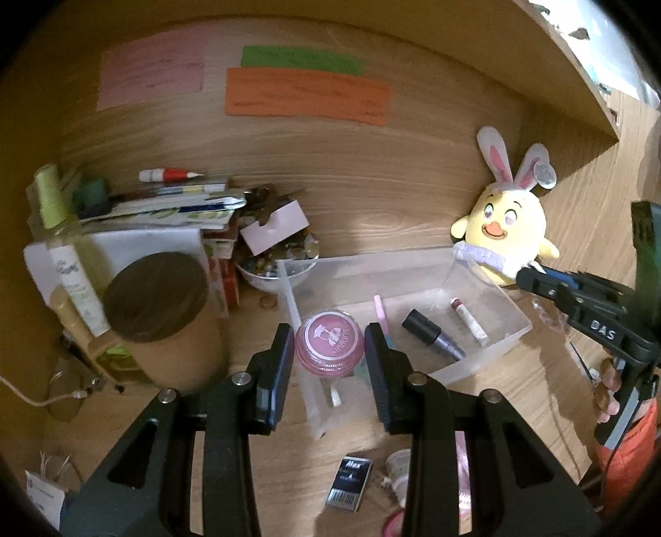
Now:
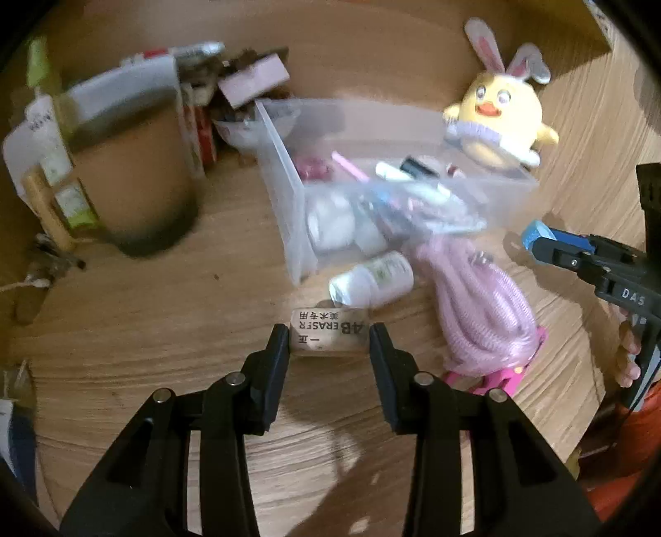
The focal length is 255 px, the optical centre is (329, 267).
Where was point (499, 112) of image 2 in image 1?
[504, 234]
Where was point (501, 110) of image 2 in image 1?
[507, 231]
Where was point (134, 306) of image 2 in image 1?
hidden
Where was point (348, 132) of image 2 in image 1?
[360, 279]
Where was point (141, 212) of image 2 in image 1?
[184, 378]
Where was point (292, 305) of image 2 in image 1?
[313, 455]
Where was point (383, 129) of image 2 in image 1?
[394, 274]
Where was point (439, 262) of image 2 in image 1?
hidden
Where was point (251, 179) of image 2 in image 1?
[273, 327]
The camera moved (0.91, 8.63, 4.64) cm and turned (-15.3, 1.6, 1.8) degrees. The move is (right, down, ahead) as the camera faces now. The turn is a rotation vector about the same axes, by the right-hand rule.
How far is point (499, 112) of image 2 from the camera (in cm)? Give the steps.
Match in image 1: (504, 234)
Lens distortion: too large to triangulate
Depth ~ 26.9 cm
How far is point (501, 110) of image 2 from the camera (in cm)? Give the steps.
Match in image 1: (507, 231)
Lens distortion: too large to triangulate
Depth ~ 26.4 cm
